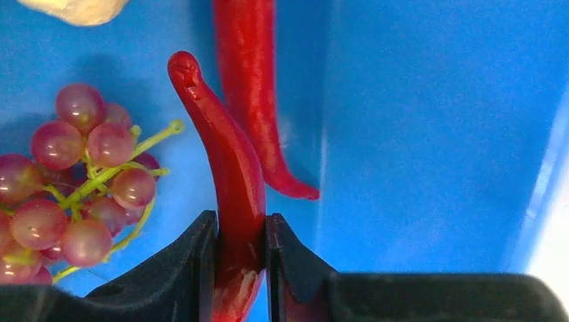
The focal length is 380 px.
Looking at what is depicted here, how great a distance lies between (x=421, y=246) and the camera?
214 millimetres

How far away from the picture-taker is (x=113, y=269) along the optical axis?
201 millimetres

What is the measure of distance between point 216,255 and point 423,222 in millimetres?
125

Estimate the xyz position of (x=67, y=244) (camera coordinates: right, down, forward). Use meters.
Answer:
(-0.083, 0.032, 0.137)

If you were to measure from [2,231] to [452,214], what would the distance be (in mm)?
199

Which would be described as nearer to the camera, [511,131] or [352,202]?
[511,131]

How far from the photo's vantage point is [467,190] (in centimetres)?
18.8

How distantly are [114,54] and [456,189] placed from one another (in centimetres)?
17.4

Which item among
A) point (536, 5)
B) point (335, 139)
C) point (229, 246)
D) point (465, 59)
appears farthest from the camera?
point (335, 139)

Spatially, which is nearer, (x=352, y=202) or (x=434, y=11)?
(x=434, y=11)

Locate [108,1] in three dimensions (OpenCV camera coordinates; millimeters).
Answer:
(-62, -56, 130)

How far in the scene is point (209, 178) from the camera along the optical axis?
0.217 metres

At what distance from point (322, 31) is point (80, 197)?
15.8 centimetres

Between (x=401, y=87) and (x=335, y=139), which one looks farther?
(x=335, y=139)

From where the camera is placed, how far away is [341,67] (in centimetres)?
22.7

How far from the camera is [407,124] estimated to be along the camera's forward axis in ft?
0.672

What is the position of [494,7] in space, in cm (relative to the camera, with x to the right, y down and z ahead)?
(8.6, -6.3, 16.2)

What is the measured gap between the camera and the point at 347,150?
24.0 centimetres

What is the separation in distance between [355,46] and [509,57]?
78mm

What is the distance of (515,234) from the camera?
0.577 ft

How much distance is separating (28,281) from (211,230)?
3.14 inches

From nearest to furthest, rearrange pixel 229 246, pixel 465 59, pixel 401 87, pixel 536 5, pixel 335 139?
pixel 229 246 → pixel 536 5 → pixel 465 59 → pixel 401 87 → pixel 335 139

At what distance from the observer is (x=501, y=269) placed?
0.601ft
